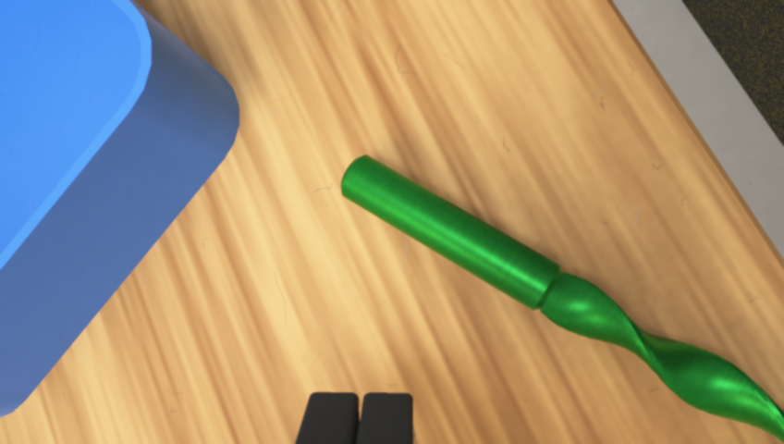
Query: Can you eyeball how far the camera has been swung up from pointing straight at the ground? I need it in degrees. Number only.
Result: 16
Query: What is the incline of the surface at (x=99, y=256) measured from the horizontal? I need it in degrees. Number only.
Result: 90
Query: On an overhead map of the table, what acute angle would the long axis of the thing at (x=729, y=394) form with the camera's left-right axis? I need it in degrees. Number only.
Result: 32
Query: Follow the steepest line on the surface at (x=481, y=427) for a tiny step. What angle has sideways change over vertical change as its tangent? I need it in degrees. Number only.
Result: 90
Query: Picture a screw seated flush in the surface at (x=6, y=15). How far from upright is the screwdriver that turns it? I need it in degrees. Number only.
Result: 0
